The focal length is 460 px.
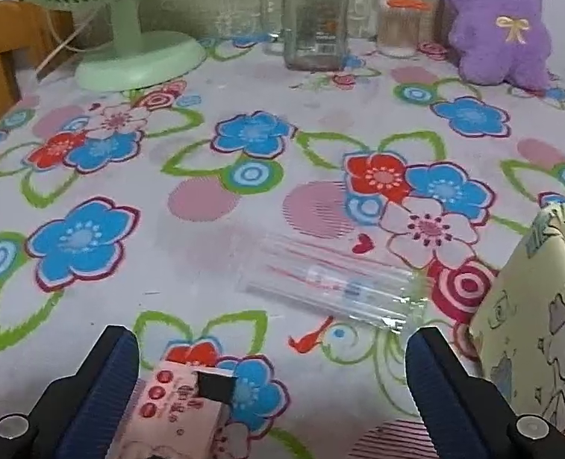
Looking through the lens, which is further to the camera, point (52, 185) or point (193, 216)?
point (52, 185)

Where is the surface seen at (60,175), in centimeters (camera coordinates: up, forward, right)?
(4.6, 36.4, -19.2)

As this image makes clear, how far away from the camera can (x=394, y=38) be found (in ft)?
1.767

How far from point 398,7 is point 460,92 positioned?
0.125 meters

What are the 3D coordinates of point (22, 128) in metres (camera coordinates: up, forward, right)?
(0.109, 0.438, -0.284)

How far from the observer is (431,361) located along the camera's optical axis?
0.095 m

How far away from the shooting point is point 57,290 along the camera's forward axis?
0.871 ft

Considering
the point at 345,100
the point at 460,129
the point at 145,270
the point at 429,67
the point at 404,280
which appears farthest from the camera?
the point at 429,67

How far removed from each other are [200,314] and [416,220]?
0.157 meters

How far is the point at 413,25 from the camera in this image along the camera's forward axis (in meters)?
0.520

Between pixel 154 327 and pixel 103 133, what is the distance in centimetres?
24.6

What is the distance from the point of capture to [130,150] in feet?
1.287

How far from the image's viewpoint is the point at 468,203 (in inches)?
12.66

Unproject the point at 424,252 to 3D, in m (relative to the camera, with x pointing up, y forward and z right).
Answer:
(-0.015, 0.284, 0.091)

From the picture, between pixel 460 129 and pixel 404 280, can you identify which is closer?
pixel 404 280

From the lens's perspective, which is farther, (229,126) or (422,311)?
(229,126)

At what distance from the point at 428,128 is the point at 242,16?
0.350 meters

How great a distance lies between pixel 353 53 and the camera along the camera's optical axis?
0.563 m

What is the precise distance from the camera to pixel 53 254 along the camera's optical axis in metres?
0.291

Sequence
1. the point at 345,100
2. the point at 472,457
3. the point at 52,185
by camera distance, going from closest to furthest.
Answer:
the point at 472,457, the point at 52,185, the point at 345,100

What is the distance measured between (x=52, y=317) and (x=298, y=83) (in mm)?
353

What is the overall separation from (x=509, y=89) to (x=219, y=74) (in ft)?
1.139

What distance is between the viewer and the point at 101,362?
97 millimetres
